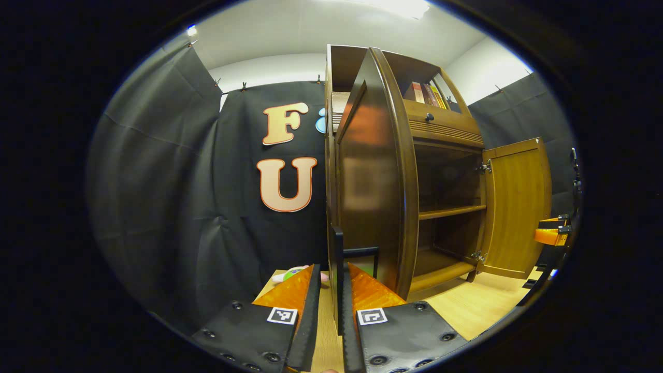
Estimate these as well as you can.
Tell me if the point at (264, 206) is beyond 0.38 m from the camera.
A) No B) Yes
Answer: B)
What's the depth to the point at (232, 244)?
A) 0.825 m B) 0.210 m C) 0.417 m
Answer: A)
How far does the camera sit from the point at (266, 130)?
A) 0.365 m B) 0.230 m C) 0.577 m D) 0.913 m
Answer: D)
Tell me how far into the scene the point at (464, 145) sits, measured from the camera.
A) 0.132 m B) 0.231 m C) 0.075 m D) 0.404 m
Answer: D)
